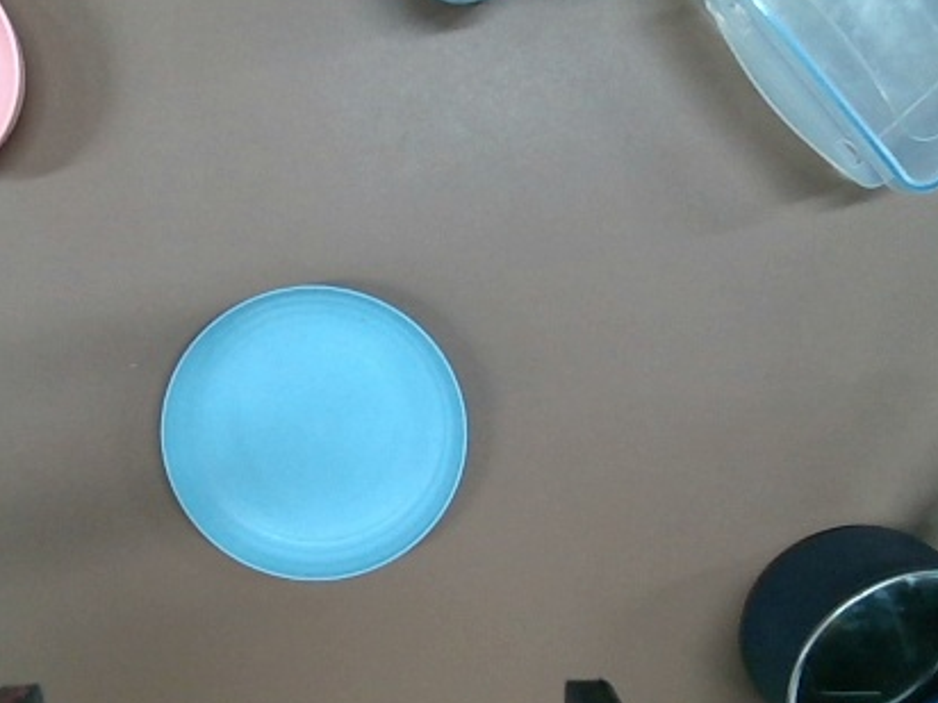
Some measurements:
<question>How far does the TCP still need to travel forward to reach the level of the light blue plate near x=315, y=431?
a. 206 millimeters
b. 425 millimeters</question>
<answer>b</answer>
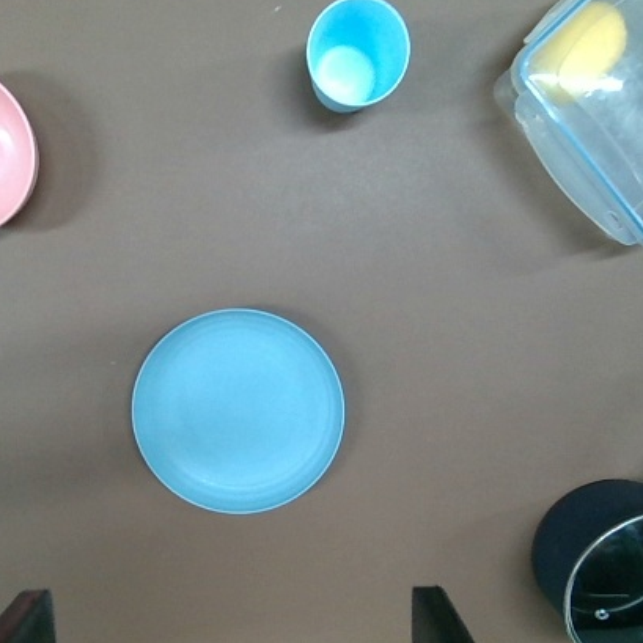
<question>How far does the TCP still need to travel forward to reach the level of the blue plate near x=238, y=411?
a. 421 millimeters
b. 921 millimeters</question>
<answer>a</answer>
